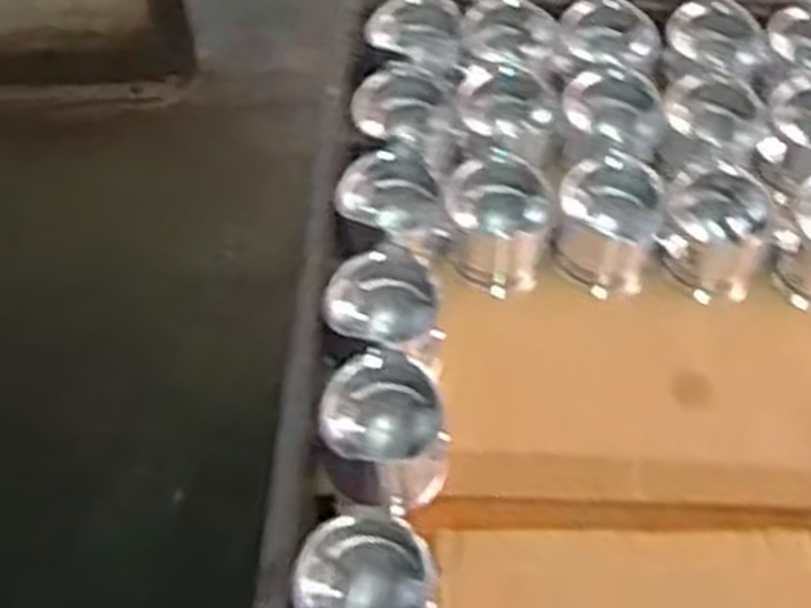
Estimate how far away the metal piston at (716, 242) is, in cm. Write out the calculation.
Edges: (718, 166), (718, 303)
True span ≈ 11.8 cm
Span in pixels = 303 - 166 = 137 px
Focal length ≈ 1120 px
Distance from the camera = focal length · true span / span in pixels = 1120 · 11.8 / 137 = 96.5 cm
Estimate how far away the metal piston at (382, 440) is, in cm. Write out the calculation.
Edges: (390, 352), (390, 509)
True span ≈ 11.5 cm
Span in pixels = 509 - 352 = 157 px
Distance from the camera = focal length · true span / span in pixels = 1120 · 11.5 / 157 = 82.0 cm
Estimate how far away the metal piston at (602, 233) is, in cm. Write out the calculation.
Edges: (608, 152), (608, 297)
True span ≈ 12.5 cm
Span in pixels = 297 - 152 = 145 px
Distance from the camera = focal length · true span / span in pixels = 1120 · 12.5 / 145 = 96.6 cm
